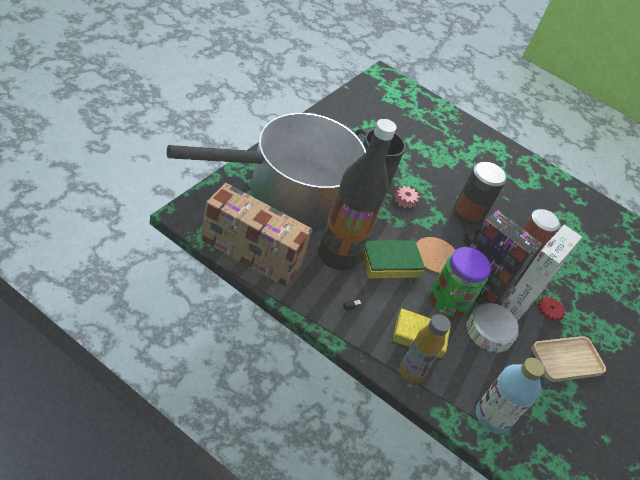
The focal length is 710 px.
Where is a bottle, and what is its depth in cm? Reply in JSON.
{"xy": [357, 202], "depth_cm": 113.2}
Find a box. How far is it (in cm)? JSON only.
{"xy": [255, 233], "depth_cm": 115.3}
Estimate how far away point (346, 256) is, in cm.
122.7
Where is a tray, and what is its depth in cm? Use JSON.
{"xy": [568, 358], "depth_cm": 123.3}
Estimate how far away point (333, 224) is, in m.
1.19
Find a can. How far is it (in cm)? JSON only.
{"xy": [479, 193], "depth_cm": 134.3}
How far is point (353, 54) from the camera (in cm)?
290.9
